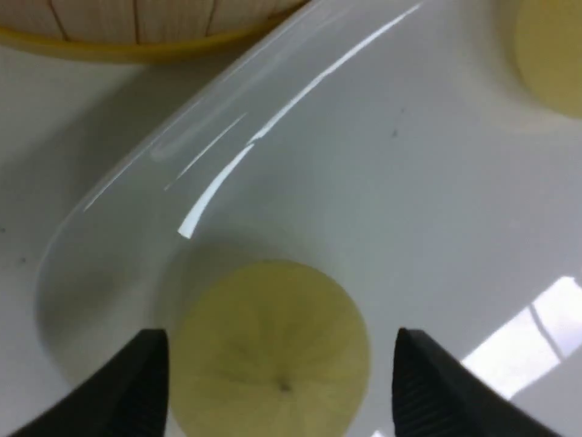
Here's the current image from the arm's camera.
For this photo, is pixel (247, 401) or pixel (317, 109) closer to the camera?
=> Pixel (247, 401).
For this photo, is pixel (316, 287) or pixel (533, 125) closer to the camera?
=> Pixel (316, 287).
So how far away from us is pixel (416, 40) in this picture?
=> 18.0 centimetres.
